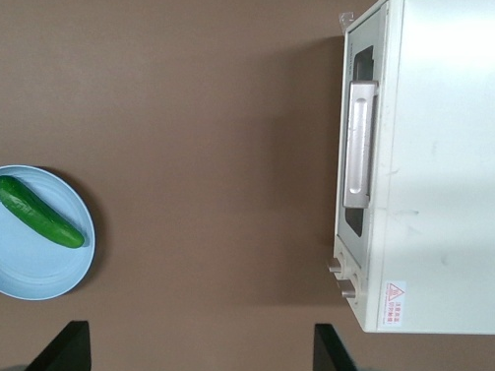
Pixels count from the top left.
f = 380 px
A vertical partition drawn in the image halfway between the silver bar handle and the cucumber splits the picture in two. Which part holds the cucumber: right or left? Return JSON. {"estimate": "left"}
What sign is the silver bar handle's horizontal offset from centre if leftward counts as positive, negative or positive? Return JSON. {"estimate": "negative"}
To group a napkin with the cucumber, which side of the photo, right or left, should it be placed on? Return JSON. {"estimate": "left"}
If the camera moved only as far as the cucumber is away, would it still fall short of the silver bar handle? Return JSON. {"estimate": "no"}
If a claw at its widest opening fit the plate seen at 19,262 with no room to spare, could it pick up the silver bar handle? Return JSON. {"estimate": "yes"}
